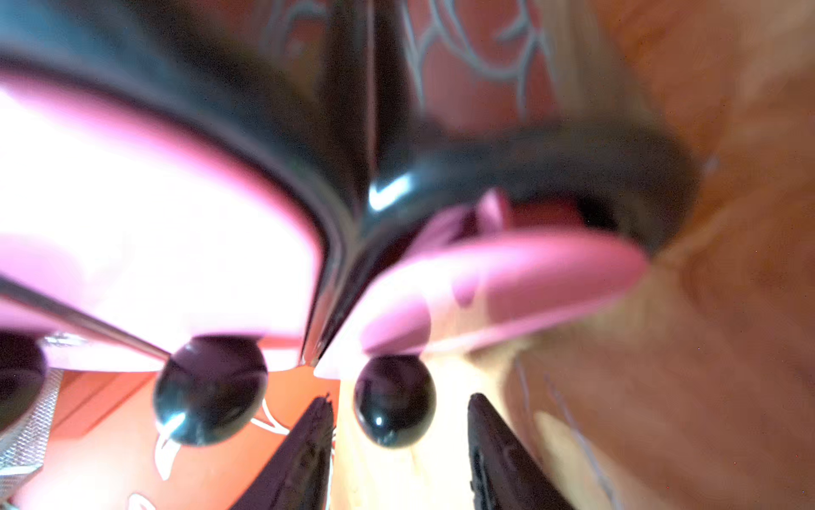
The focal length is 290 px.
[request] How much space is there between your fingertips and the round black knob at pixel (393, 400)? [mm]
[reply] Approximately 19 mm.
